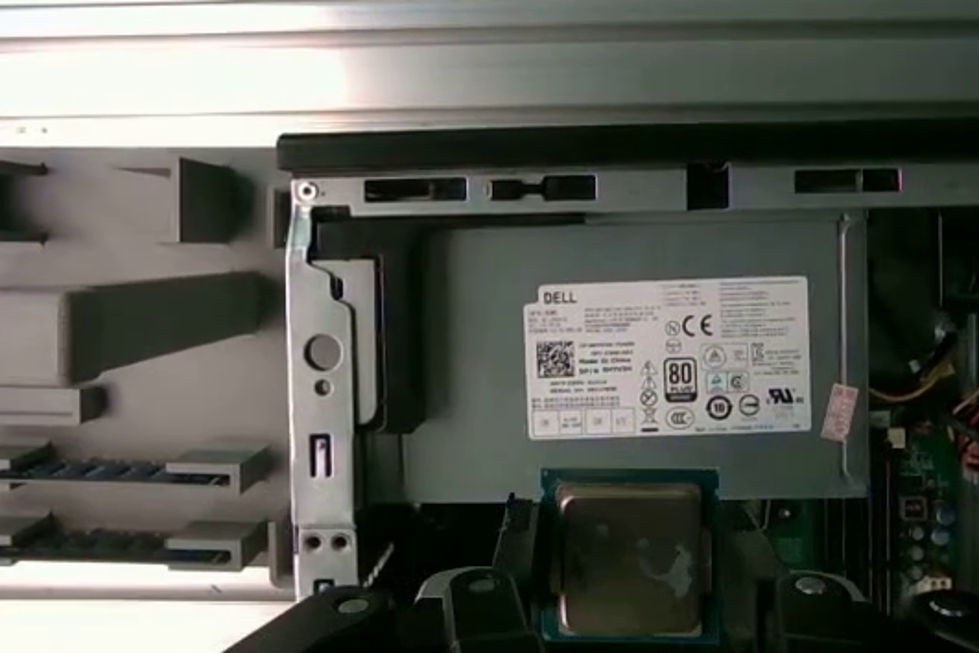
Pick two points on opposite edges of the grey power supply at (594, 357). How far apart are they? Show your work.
Physical span: about 12.0 cm
Endpoints: (425, 359), (864, 354)
Apparent span = sqrt((864 - 425)^2 + (359 - 354)^2) = 439 px
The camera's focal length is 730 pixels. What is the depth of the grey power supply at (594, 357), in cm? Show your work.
Distance = focal length * physical span / apparent span = 730 * 12.0 / 439 = 20.0 cm
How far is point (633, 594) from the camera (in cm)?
15.1
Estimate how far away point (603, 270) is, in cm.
20.0
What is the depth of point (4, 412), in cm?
35.2
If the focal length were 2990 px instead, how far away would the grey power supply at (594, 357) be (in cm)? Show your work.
Distance = focal length * physical span / apparent span = 2990 * 12.0 / 439 = 81.7 cm
